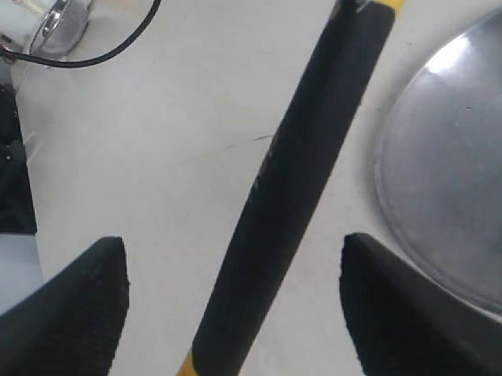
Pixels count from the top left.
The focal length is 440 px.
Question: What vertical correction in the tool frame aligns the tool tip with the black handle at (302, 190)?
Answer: Up 0.7 inches

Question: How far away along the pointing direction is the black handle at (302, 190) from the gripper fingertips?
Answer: 0.4 inches

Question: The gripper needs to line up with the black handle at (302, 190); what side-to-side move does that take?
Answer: Right 0.8 inches

